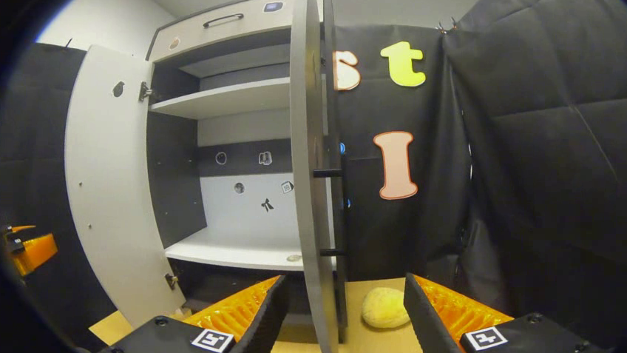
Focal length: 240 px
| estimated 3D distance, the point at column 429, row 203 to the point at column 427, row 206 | 0.021 meters |
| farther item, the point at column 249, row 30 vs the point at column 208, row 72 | the point at column 208, row 72 |
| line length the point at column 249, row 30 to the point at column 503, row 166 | 0.888 meters |
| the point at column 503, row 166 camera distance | 0.607 meters |
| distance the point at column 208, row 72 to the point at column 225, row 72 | 0.063 meters |
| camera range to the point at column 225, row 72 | 0.720 meters |
